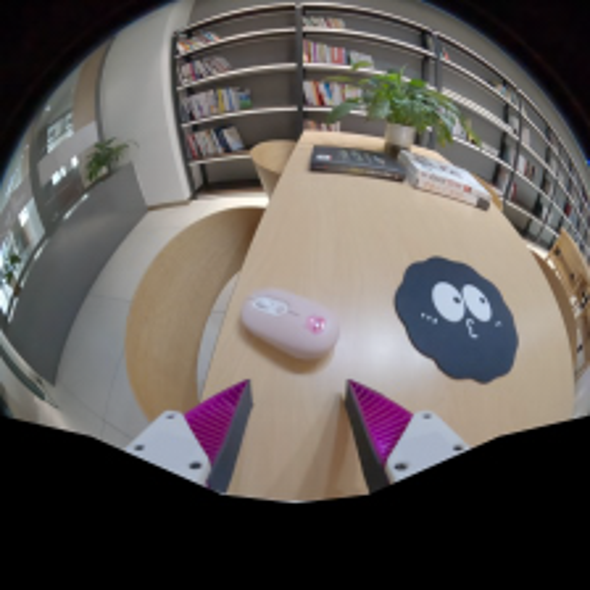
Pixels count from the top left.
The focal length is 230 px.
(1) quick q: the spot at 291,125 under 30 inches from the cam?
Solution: Nope
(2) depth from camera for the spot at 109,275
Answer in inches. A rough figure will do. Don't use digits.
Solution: Fifty-seven inches
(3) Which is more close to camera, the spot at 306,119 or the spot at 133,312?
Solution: The spot at 133,312
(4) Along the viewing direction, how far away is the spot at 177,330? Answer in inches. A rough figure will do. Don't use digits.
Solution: Fourteen inches
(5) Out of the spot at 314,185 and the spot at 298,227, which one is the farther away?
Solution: The spot at 314,185
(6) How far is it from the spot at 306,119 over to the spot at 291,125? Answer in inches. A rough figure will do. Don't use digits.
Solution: Seven inches
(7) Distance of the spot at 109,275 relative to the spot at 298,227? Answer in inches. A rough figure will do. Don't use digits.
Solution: Seventy-six inches
